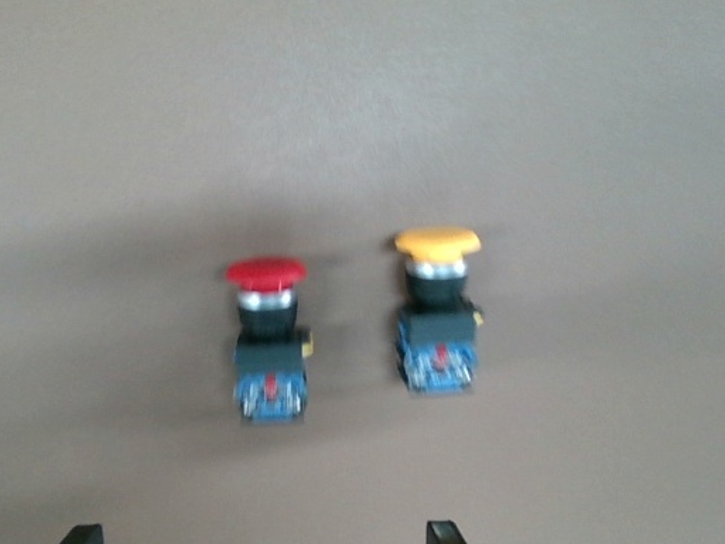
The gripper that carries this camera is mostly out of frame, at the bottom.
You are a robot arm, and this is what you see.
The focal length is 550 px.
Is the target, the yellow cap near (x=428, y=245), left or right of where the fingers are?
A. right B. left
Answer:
A. right
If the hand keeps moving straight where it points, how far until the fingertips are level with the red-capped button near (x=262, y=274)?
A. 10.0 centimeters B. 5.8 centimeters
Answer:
A. 10.0 centimeters
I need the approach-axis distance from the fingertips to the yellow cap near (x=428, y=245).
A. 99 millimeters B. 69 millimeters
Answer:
A. 99 millimeters
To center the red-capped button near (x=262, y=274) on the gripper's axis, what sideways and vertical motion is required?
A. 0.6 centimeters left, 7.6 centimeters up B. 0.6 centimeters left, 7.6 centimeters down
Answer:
A. 0.6 centimeters left, 7.6 centimeters up
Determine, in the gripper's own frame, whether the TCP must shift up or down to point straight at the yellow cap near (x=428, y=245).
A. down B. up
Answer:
B. up
